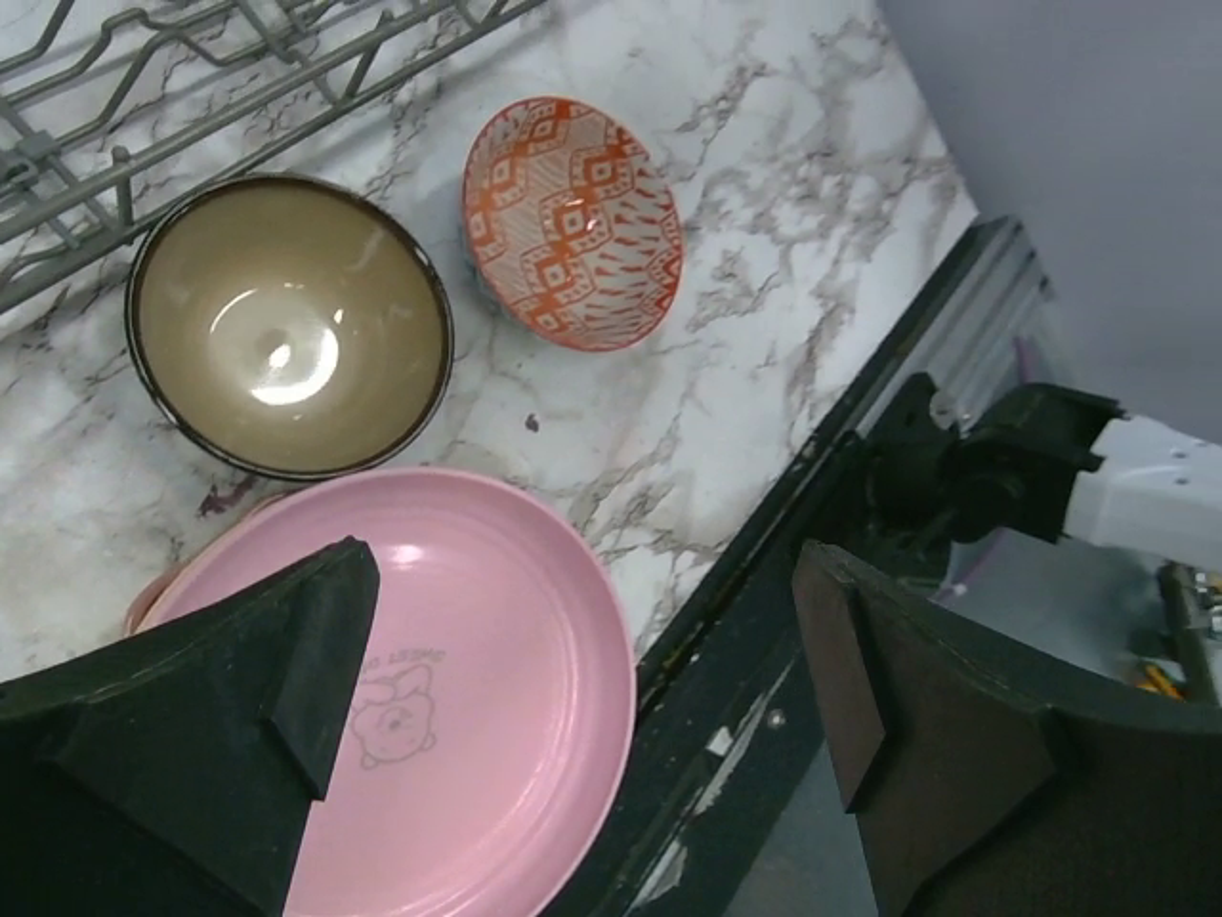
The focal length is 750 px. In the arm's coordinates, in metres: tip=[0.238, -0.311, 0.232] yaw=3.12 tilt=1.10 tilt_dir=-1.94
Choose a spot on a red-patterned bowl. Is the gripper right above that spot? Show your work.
Red-patterned bowl: pixel (569, 218)
Where the gripper would land: (326, 559)
Gap right in the image ≈ 0.108 m
Gap up in the image ≈ 0.177 m
Image right, in the arm's axes = (cos(yaw), sin(yaw)) = (cos(3.12), sin(3.12)) = (-1.000, 0.022)
Image up, in the arm's axes = (-sin(yaw), cos(yaw)) = (-0.022, -1.000)
Move = gap right * image right + gap up * image up = 0.108 * (-1.000, 0.022) + 0.177 * (-0.022, -1.000) = (-0.112, -0.175) m
Target = tip + move = (0.238, -0.311) + (-0.112, -0.175) = (0.126, -0.486) m
Distance to move = sqrt((-0.112)^2 + (-0.175)^2) = 0.208 m
Lined up (within 0.02 m)? 0.208 >= 0.02, so no
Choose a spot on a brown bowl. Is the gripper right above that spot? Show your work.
Brown bowl: pixel (291, 325)
Where the gripper would land: (326, 559)
Gap right in the image ≈ -0.023 m
Gap up in the image ≈ 0.098 m
Image right, in the arm's axes = (cos(yaw), sin(yaw)) = (cos(3.12), sin(3.12)) = (-1.000, 0.022)
Image up, in the arm's axes = (-sin(yaw), cos(yaw)) = (-0.022, -1.000)
Move = gap right * image right + gap up * image up = -0.023 * (-1.000, 0.022) + 0.098 * (-0.022, -1.000) = (0.021, -0.099) m
Target = tip + move = (0.238, -0.311) + (0.021, -0.099) = (0.259, -0.410) m
Distance to move = sqrt(0.021^2 + (-0.099)^2) = 0.101 m
Lined up (within 0.02 m)? 0.101 >= 0.02, so no
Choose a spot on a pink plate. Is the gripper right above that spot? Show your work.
Pink plate: pixel (489, 725)
Where the gripper would land: (326, 559)
Gap right in the image ≈ 0.060 m
Gap up in the image ≈ -0.070 m
Image right, in the arm's axes = (cos(yaw), sin(yaw)) = (cos(3.12), sin(3.12)) = (-1.000, 0.022)
Image up, in the arm's axes = (-sin(yaw), cos(yaw)) = (-0.022, -1.000)
Move = gap right * image right + gap up * image up = 0.060 * (-1.000, 0.022) + (-0.070) * (-0.022, -1.000) = (-0.058, 0.071) m
Target = tip + move = (0.238, -0.311) + (-0.058, 0.071) = (0.180, -0.240) m
Distance to move = sqrt((-0.058)^2 + 0.071^2) = 0.092 m
Lined up (within 0.02 m)? 0.092 >= 0.02, so no
